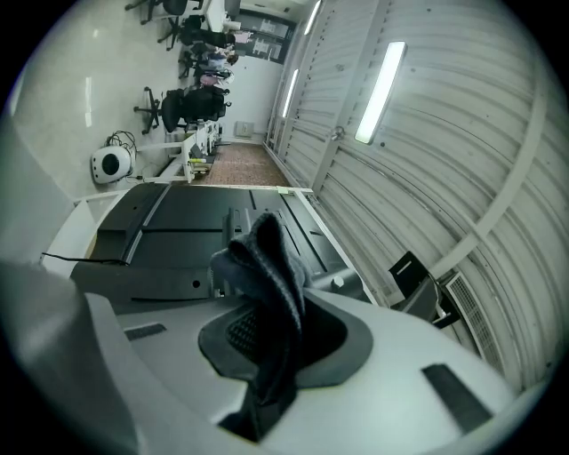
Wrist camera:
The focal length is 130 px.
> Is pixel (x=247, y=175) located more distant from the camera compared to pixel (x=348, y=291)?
Yes
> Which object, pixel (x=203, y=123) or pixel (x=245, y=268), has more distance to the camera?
Pixel (x=203, y=123).
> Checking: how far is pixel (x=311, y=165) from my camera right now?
260 centimetres or so.
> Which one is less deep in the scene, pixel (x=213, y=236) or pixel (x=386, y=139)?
Pixel (x=213, y=236), it seems.
